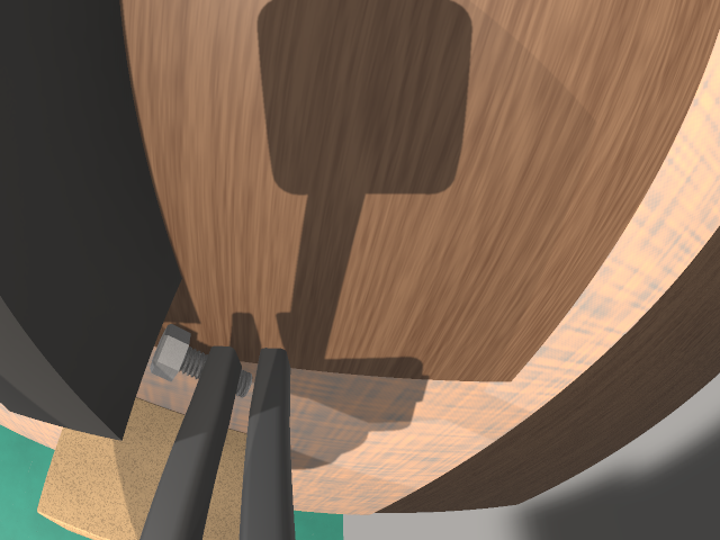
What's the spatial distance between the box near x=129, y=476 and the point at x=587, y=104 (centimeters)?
24.3
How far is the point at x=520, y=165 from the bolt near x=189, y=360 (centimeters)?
13.4
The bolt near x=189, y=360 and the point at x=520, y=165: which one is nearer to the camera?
point at x=520, y=165
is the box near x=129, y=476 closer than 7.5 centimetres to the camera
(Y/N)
N.
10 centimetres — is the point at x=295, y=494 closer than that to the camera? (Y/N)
N.
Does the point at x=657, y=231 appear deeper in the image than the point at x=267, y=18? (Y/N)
Y.
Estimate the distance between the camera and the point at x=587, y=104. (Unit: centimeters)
8.3
